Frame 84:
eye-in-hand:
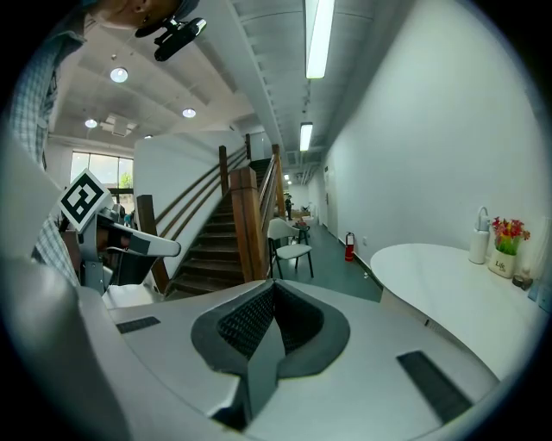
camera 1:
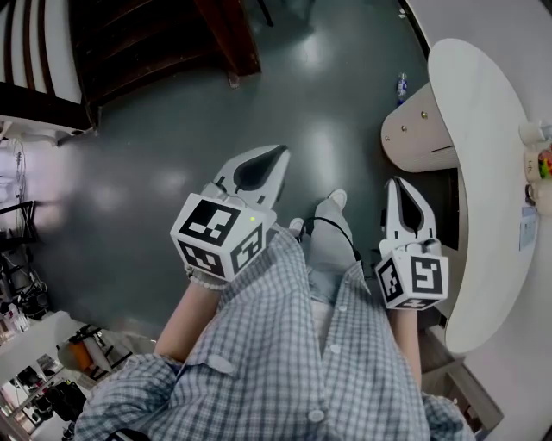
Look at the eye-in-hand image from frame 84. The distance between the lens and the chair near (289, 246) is 1.7m.
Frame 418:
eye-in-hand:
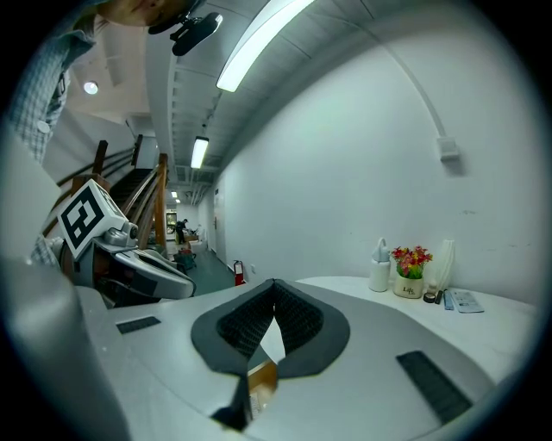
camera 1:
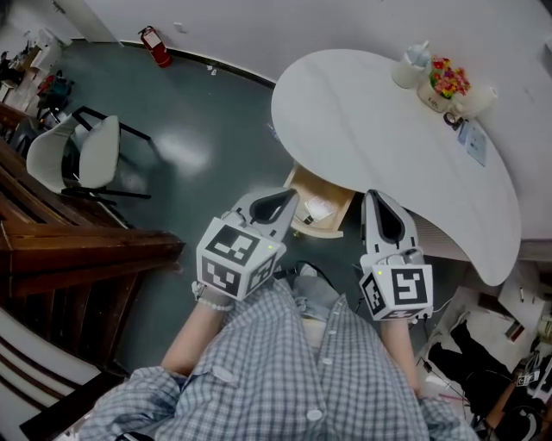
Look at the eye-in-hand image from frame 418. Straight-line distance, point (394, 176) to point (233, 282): 2.4m.
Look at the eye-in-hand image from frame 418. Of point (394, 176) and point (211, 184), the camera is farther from point (211, 184).
